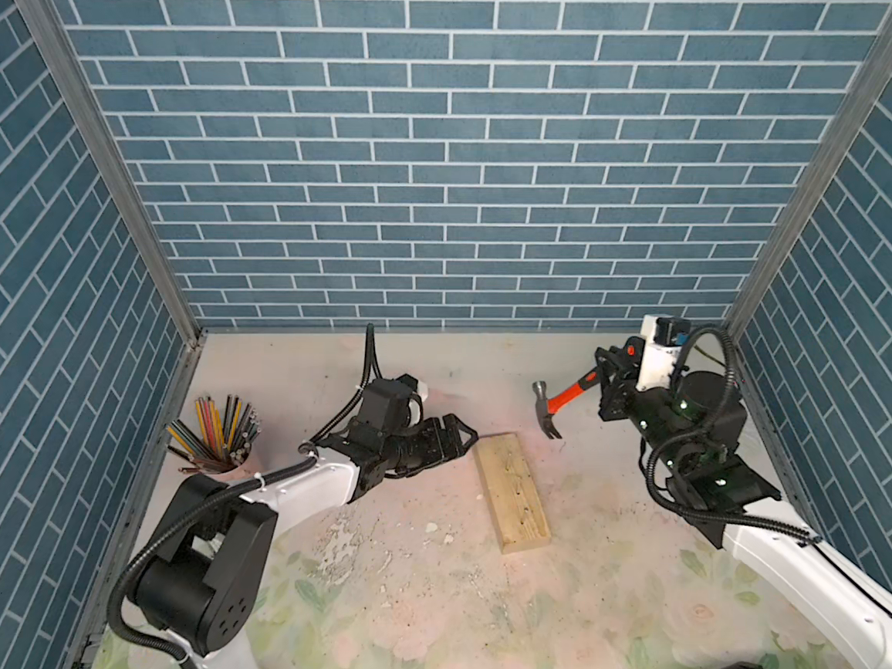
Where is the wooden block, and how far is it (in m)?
(511, 494), 0.944 m
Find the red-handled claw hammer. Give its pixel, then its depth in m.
(546, 406), 0.918 m
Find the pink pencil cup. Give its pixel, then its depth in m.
(211, 464), 0.865 m
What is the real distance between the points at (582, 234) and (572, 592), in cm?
63.8
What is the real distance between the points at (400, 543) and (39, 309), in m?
0.631
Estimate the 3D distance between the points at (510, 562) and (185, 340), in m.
0.851
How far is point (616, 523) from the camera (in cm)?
95.8
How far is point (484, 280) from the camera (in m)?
1.184
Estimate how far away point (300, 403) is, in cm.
110.7
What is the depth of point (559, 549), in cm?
93.0
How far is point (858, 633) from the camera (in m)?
0.452
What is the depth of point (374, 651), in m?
0.823
